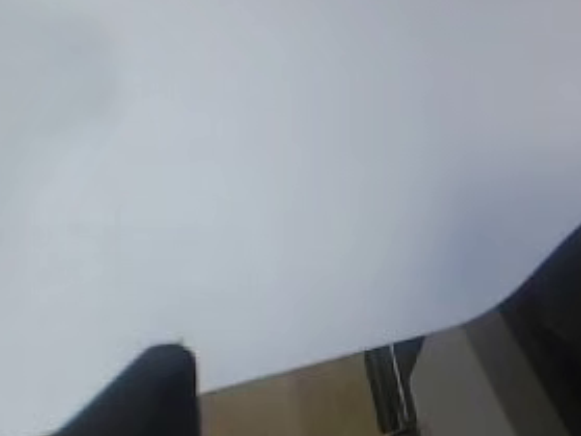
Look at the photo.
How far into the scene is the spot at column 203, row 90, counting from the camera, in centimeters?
28.8
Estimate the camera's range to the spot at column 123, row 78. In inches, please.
11.3
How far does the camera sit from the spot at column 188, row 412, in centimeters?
11.7
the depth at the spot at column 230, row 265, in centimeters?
29.7
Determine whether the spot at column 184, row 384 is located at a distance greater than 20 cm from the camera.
Nope
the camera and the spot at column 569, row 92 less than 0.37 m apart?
Yep
